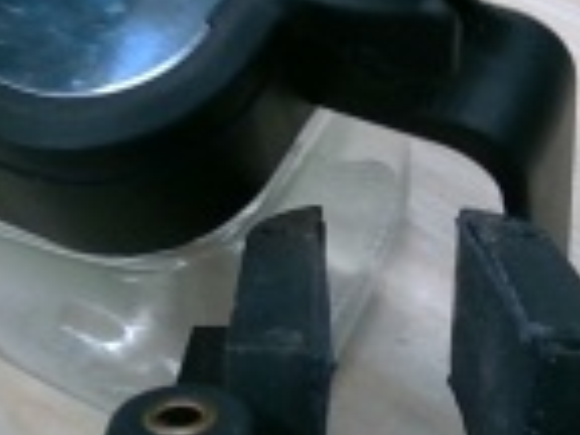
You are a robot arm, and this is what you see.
<question>In this image, is the spot at pixel (529, 279) over 0.04 m away from the camera? Write 1 for yes and 0 for no.</question>
<answer>1</answer>
<question>What's the distance from my viewpoint to the spot at pixel (287, 114) in meters?</question>
<answer>0.083</answer>
<question>Work out which of the spot at pixel (404, 376) and the spot at pixel (283, 320) is closer to the camera.</question>
<answer>spot at pixel (283, 320)</answer>
<question>How far does the spot at pixel (118, 320) lie from the point of view of this shot in meters?</question>
<answer>0.166</answer>
<question>Looking at this photo, what's the depth of the spot at pixel (215, 316) in meters?</question>
<answer>0.162</answer>
<question>Report the depth value at the spot at pixel (509, 283). In meters, please.</question>
<answer>0.081</answer>
